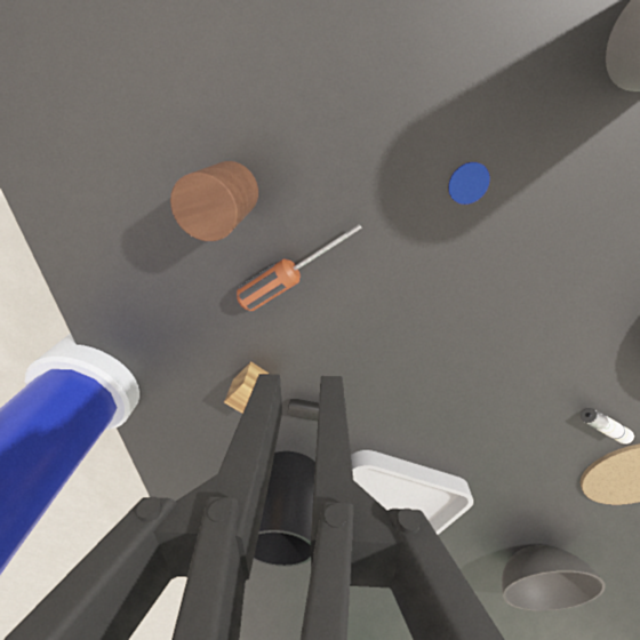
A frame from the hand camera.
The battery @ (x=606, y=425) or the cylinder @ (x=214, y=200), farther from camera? battery
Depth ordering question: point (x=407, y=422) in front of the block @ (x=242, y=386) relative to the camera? No.
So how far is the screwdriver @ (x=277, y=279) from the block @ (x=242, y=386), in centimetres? 10
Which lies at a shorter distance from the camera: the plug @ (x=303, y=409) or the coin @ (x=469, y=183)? coin
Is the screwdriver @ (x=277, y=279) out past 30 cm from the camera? No.
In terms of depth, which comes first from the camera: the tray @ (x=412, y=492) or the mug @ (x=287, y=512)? mug
